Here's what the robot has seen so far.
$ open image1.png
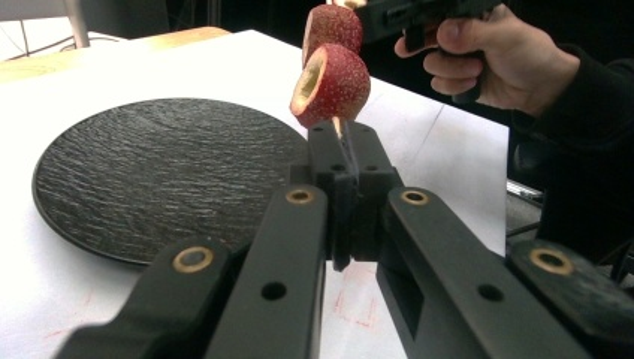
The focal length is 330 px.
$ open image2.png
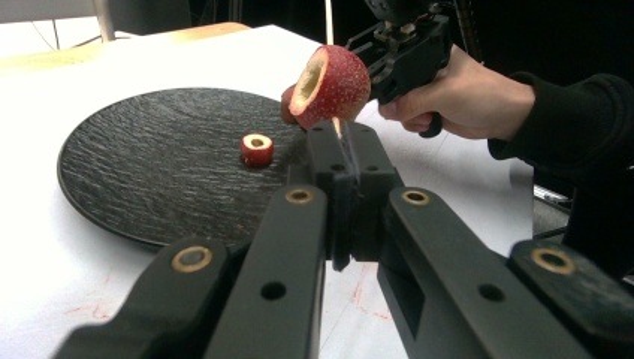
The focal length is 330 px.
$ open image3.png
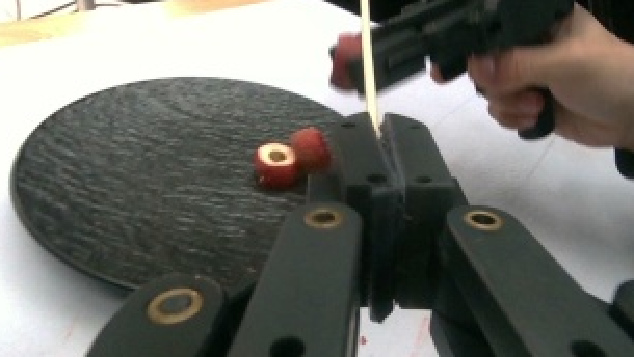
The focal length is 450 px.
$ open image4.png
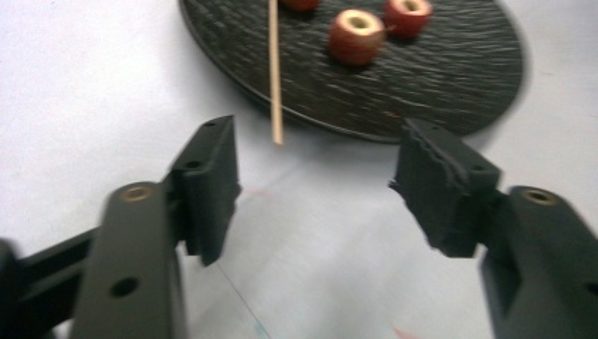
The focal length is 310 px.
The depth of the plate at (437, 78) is 17.6 cm.
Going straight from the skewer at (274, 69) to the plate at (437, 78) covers 9.7 cm.
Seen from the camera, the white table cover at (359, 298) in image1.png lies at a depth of 22.1 cm.
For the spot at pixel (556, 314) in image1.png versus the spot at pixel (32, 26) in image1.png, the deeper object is the spot at pixel (32, 26) in image1.png.
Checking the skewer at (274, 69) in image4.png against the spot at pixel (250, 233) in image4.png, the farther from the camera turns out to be the skewer at (274, 69) in image4.png.
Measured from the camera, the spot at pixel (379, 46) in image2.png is 27.8 cm away.
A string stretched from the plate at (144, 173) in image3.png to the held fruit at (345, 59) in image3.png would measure 13.2 cm.
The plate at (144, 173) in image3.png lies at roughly 26.6 cm from the camera.
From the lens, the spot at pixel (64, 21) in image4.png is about 16.4 cm away.
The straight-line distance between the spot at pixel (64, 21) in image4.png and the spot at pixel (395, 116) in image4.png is 18.3 cm.
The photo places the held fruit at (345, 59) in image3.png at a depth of 25.8 cm.
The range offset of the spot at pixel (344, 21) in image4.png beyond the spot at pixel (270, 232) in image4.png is 3.5 cm.
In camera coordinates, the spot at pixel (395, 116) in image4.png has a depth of 14.8 cm.
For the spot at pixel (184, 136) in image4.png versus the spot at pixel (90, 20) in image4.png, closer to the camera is the spot at pixel (184, 136) in image4.png.
